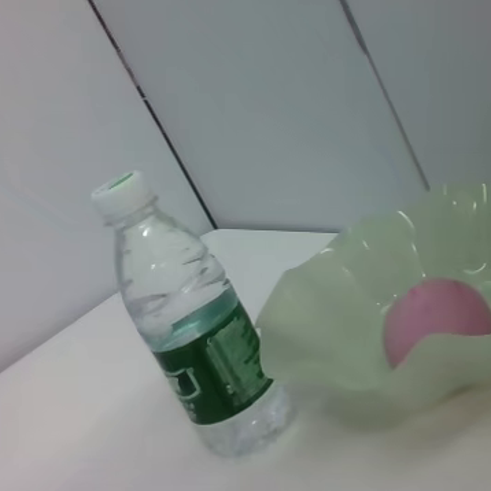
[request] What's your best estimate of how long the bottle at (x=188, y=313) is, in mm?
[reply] 179
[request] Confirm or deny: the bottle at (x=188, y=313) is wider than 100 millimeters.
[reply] No.
